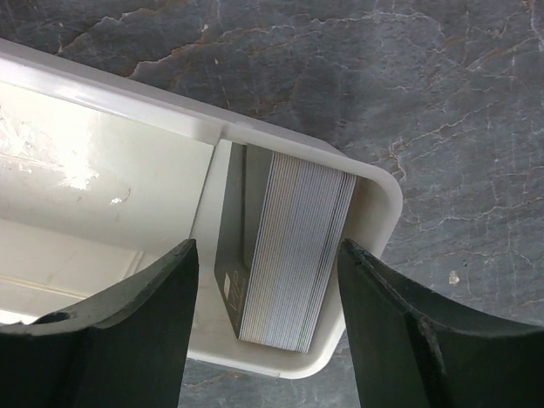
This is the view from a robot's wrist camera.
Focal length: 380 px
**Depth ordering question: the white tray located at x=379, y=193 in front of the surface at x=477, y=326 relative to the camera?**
no

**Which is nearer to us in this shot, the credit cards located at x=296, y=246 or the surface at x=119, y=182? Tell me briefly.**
The credit cards located at x=296, y=246.

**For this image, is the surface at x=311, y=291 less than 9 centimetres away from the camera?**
no

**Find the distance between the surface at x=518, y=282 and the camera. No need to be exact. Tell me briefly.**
Approximately 23 centimetres.

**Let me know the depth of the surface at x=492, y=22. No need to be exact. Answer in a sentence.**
It's 17 centimetres away.

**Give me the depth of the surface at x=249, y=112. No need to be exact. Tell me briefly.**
Around 18 centimetres.

